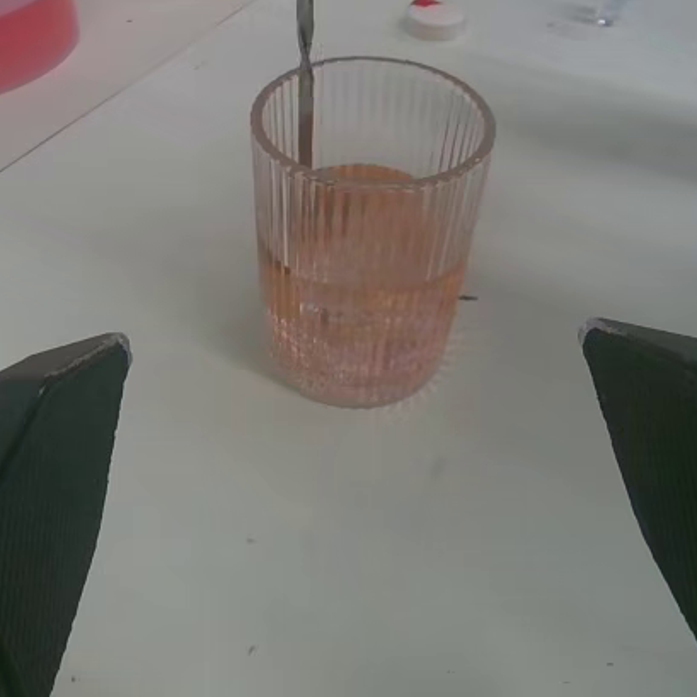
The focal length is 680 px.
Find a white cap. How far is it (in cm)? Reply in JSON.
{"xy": [430, 19], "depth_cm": 42.3}
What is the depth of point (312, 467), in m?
0.215
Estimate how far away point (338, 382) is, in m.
0.218
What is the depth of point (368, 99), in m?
0.213
